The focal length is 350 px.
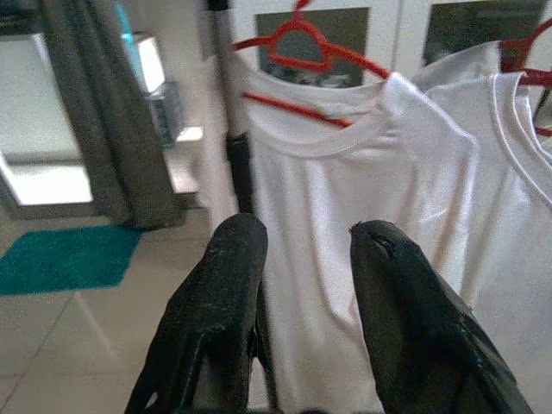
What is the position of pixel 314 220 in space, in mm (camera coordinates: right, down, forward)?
(38, 16, 390)

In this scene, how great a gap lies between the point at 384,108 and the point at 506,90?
17.6 centimetres

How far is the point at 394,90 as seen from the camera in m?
0.278

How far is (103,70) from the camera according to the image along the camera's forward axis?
946mm

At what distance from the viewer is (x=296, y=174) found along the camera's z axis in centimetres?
37.7

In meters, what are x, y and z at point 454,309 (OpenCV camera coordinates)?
(0.031, 0.019, 0.063)

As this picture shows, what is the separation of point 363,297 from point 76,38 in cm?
109.4

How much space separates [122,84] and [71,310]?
680 mm

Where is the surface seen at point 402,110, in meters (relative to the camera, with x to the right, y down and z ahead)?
(0.098, -0.075, 0.281)

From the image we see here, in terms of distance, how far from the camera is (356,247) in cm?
9.2

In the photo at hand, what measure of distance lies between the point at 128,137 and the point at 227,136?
817mm

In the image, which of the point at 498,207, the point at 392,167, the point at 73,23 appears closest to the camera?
the point at 392,167

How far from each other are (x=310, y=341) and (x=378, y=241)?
18.56 inches

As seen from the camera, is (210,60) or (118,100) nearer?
(210,60)

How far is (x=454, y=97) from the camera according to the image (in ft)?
1.308

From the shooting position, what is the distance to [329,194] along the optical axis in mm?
365

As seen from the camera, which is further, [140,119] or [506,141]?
[140,119]

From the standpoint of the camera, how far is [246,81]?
34.1cm

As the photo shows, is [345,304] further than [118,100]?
No

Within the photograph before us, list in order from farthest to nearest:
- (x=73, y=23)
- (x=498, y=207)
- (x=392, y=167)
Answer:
(x=73, y=23) → (x=498, y=207) → (x=392, y=167)

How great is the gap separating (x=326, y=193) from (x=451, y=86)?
0.191 m

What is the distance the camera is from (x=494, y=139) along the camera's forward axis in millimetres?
387

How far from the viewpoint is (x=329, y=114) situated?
1.094 ft
